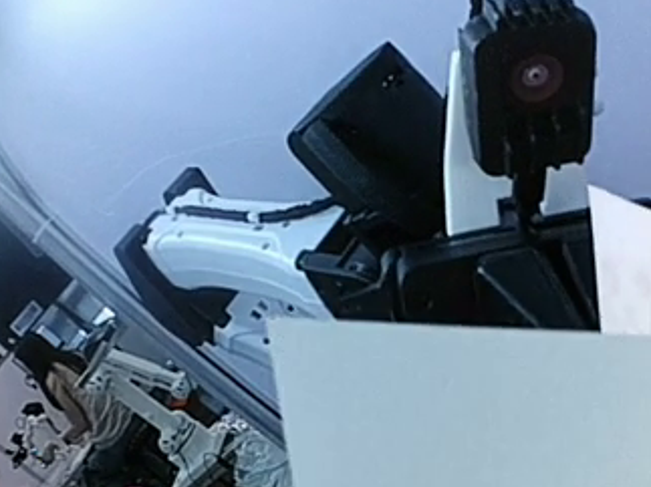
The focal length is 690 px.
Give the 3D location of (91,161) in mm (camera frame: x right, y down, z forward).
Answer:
(-258, -90, 722)

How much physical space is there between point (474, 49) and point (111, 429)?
3.486 meters

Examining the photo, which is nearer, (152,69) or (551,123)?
(551,123)

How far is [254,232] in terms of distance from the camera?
418mm

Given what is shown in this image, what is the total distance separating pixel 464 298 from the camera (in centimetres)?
20.6

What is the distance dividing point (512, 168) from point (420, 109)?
86 millimetres

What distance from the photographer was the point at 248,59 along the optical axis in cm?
65.6

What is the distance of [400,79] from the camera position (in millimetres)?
272

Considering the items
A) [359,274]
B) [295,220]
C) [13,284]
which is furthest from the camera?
[13,284]

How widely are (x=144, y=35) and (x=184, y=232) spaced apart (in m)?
0.293

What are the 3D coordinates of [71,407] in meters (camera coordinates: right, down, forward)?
(-1.322, 0.803, 3.289)

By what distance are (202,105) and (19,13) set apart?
0.779 feet

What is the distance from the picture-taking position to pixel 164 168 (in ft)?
2.336

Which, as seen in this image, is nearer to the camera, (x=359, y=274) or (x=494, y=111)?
(x=494, y=111)

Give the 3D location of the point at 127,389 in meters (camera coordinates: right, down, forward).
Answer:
(-0.424, 0.298, 1.391)

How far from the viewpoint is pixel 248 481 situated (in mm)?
1109

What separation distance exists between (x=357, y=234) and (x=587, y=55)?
16.7cm

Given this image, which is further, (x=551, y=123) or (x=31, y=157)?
(x=31, y=157)

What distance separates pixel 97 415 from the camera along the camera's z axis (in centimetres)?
330.0

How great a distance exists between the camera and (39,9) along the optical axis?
2.176ft

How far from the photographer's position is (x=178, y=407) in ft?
4.667

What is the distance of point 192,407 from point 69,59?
923mm

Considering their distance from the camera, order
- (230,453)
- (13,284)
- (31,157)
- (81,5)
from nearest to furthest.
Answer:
(81,5) < (31,157) < (13,284) < (230,453)
